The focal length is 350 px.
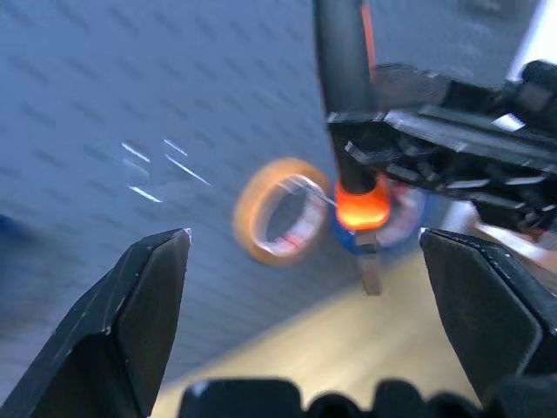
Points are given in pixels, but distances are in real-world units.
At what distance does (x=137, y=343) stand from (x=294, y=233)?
29.4 centimetres

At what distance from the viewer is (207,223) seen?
29.0 cm

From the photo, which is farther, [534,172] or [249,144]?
[249,144]

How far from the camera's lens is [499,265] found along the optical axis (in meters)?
0.075

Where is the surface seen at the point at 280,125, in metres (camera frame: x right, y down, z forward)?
(0.003, -0.072, 0.285)

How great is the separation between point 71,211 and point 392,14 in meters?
0.305

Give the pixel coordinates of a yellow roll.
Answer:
(280,210)

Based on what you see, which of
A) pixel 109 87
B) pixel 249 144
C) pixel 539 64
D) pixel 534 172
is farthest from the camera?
pixel 249 144

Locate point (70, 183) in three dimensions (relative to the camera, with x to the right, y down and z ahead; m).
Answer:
(-0.129, -0.018, 0.211)

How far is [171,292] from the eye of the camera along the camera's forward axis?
3.50 inches

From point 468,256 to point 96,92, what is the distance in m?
0.205

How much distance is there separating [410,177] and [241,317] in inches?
12.66

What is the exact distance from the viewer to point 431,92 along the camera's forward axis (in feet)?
0.482

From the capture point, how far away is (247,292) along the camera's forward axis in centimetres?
37.4

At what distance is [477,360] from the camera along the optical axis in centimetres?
7.8

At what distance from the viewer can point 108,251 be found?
24.9cm

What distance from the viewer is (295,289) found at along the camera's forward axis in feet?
1.405

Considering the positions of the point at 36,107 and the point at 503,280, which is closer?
the point at 503,280
